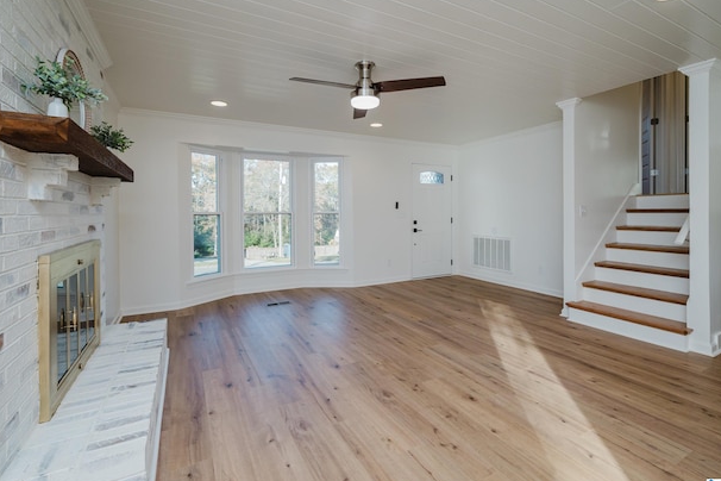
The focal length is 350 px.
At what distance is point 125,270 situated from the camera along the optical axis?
4088 mm

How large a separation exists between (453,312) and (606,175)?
8.05 ft

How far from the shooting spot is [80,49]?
2092 millimetres

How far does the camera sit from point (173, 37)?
2446mm

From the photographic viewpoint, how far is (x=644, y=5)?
7.09 feet

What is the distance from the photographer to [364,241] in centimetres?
576

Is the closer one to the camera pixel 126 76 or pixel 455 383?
pixel 455 383

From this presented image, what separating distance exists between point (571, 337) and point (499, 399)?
1.58 meters

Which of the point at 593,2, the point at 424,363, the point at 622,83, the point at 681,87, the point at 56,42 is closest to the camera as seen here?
the point at 56,42

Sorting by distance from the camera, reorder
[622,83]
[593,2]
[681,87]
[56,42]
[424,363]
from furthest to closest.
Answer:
[681,87] → [622,83] → [424,363] → [593,2] → [56,42]

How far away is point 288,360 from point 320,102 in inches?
106

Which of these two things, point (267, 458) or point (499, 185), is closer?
point (267, 458)

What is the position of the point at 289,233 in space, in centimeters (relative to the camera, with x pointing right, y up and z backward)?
(-112, 10, -554)

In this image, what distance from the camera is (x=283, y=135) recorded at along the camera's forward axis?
197 inches

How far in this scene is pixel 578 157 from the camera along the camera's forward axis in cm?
396

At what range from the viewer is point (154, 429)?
1.75 meters

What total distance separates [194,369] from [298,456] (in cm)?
137

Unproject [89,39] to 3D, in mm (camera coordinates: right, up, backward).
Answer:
(-1778, 1316, -2275)

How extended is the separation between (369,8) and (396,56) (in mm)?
678

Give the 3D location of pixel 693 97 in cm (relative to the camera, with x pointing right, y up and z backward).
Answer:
(292, 126, -312)

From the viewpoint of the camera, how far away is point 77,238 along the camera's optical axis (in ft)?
6.66

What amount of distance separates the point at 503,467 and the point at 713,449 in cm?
111
